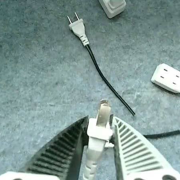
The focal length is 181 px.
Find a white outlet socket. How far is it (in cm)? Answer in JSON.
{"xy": [169, 78], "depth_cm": 26.7}
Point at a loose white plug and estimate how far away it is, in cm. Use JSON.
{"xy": [77, 28], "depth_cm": 27.0}
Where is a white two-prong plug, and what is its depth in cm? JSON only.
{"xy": [95, 141], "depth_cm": 11.5}
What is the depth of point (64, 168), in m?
0.083
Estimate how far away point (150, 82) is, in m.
0.287
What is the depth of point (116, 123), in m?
0.120
